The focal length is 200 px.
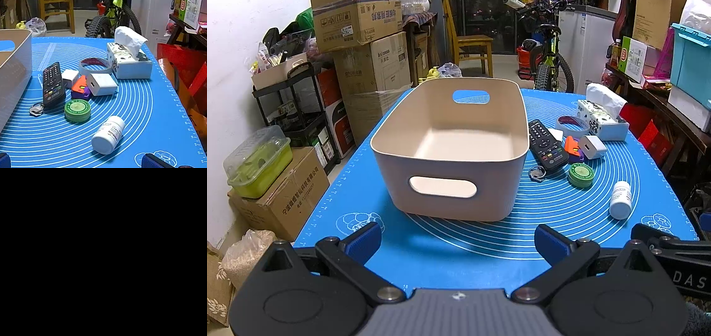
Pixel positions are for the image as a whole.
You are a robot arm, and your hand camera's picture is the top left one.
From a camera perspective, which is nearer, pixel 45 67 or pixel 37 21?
pixel 45 67

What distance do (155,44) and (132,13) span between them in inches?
12.94

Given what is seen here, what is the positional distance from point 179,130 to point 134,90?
0.495 ft

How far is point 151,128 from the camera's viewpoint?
0.37 meters

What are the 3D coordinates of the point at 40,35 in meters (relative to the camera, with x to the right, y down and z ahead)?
(-0.624, -0.499, 1.960)

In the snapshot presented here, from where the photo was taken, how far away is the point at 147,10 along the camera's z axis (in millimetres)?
1609

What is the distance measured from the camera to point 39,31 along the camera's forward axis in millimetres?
1960

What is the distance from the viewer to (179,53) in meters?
1.20

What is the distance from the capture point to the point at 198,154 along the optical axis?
1.054 ft

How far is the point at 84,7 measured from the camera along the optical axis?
3.36 m

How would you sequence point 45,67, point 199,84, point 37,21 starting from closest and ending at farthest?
point 45,67
point 199,84
point 37,21

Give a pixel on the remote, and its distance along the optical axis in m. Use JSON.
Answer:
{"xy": [53, 86], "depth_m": 0.423}

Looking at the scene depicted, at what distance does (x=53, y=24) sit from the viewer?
8.439 feet

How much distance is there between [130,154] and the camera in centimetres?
31.4

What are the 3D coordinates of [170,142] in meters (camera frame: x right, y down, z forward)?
(0.123, 0.102, 0.344)

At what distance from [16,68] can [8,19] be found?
1567mm

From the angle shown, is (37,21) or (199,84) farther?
(37,21)

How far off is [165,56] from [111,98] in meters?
0.93
